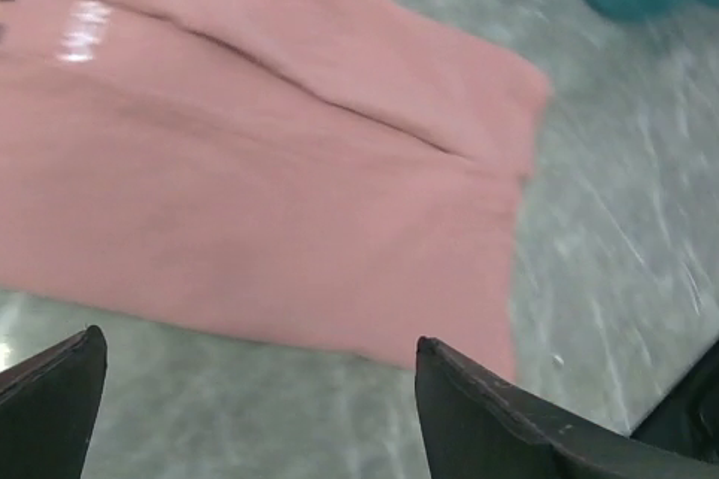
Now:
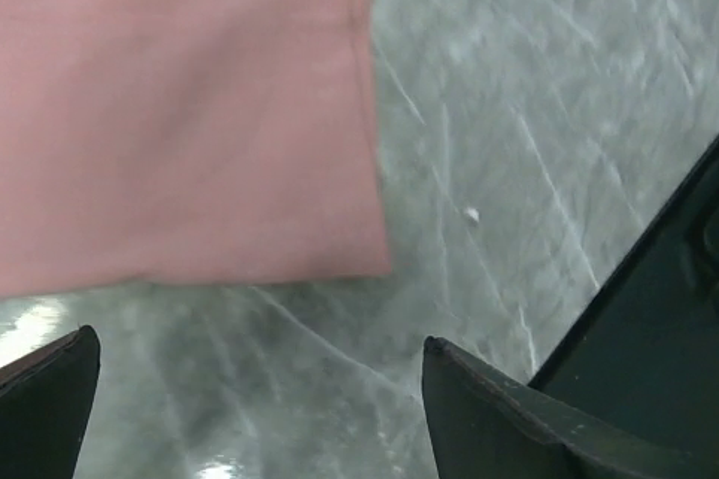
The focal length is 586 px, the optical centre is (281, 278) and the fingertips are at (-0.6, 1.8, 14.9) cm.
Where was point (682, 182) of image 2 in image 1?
[687, 370]
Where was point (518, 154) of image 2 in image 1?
[590, 326]
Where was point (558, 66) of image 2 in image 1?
[621, 274]
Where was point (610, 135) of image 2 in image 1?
[647, 328]
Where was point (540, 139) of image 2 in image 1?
[605, 319]
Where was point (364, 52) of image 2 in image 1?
[510, 235]
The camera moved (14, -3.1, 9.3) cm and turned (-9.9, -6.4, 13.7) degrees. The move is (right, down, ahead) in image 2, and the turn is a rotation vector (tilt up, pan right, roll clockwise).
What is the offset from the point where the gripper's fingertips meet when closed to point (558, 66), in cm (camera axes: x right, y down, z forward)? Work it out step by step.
Same point in image 1: (621, 274)
Lens distortion: small
Without the rotation = (621, 274) rotated by (9.9, 6.4, -13.7) degrees = (702, 70)
Parallax in x = 702 - 558 = 144 px
Pixels from centre = 702 - 281 = 421 px
Depth = (focal length * move right - pixels from centre * move ahead) / parallax = (586 * 14 - 421 * 9.3) / 144 = (8204 - 3915.3) / 144 = 4288.7 / 144 = 29.8 cm
Right of the camera ≈ 14.2 cm
Down from the camera ≈ -10.9 cm
Offset = (right, down, depth) - fingertips = (14.2, -10.9, 29.8) - (-0.6, 1.8, 14.9) = (14.8, -12.7, 14.9) cm
Between the fingers? no
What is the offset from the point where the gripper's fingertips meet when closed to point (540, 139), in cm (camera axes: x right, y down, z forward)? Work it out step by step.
Same point in image 1: (605, 319)
Lens distortion: small
Without the rotation = (605, 319) rotated by (9.9, 6.4, -13.7) degrees = (690, 124)
Parallax in x = 690 - 540 = 150 px
Pixels from centre = 690 - 281 = 409 px
Depth = (focal length * move right - pixels from centre * move ahead) / parallax = (586 * 14 - 409 * 9.3) / 150 = (8204 - 3803.7) / 150 = 4400.3 / 150 = 29.3 cm
Right of the camera ≈ 13.1 cm
Down from the camera ≈ -7.0 cm
Offset = (right, down, depth) - fingertips = (13.1, -7.0, 29.3) - (-0.6, 1.8, 14.9) = (13.7, -8.8, 14.4) cm
Between the fingers? no
